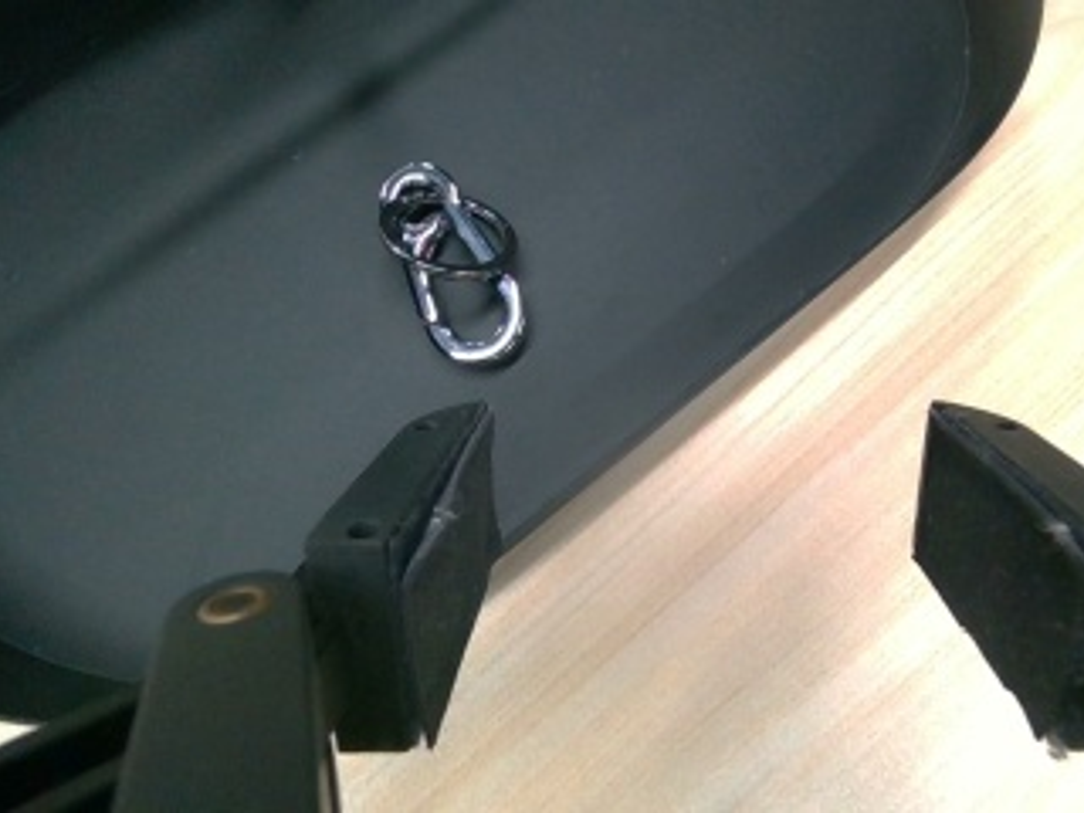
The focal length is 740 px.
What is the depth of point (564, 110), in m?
0.18
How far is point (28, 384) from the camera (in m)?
0.16
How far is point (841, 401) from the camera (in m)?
0.18
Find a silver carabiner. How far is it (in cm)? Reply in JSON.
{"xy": [428, 211], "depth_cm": 17.4}
